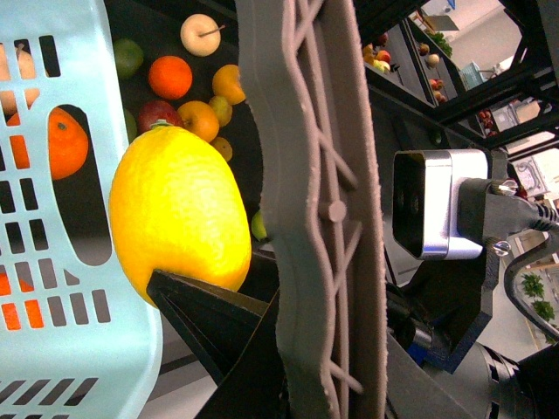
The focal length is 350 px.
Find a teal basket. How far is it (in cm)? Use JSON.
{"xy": [84, 361], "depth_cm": 23.6}
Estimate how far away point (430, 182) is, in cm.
13.0
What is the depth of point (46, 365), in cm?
23.7
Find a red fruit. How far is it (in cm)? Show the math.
Pixel: (155, 109)
Edge pixels: (138, 118), (177, 112)
Apparent span = √((177 - 138)² + (118 - 112)²) = 39 px
Physical span ≈ 6.2 cm
Depth = focal length × physical span / apparent span = 350 × 6.2 / 39 = 55.6 cm
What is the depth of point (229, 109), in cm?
71.5
